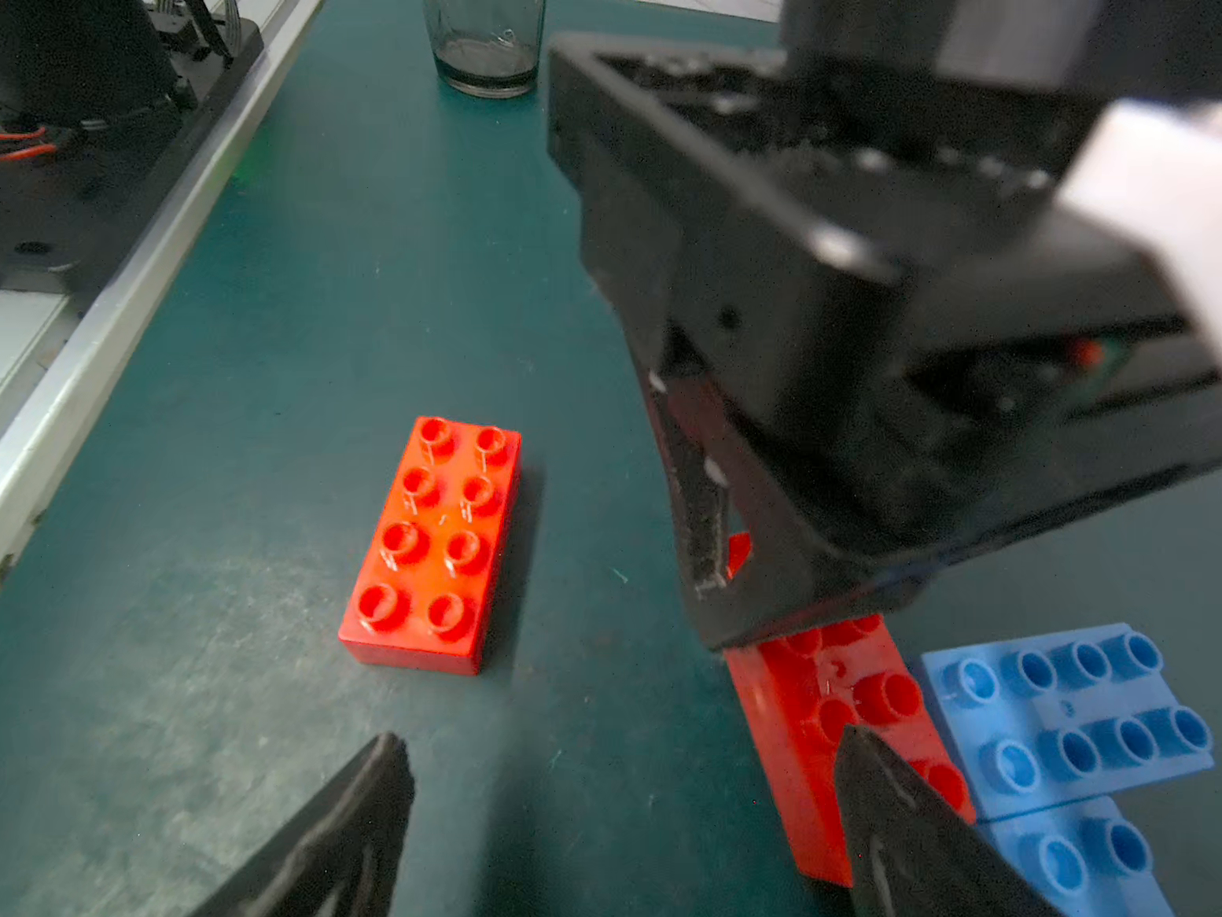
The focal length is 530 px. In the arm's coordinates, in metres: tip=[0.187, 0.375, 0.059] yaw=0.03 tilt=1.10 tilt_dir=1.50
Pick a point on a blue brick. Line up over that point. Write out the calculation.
Blue brick: pixel (1062, 722)
Where the gripper would land: (568, 802)
Gap right in the picture ~ 0.116 m
Gap up in the picture ~ 0.015 m
Picture right, in the arm's axes = (cos(yaw), sin(yaw)) = (cos(0.03), sin(0.03)) = (1.000, 0.030)
Picture up, in the arm's axes = (-sin(yaw), cos(yaw)) = (-0.030, 1.000)
Move = gap right * picture right + gap up * picture up = 0.116 * (1.000, 0.030) + 0.015 * (-0.030, 1.000) = (0.116, 0.018) m
Goal = tip + move = (0.187, 0.375) + (0.116, 0.018) = (0.303, 0.393) m
Distance to move = sqrt(0.116**2 + 0.018**2) = 0.117 m
Lined up already (within 0.02 m)? 0.117 >= 0.02, so no
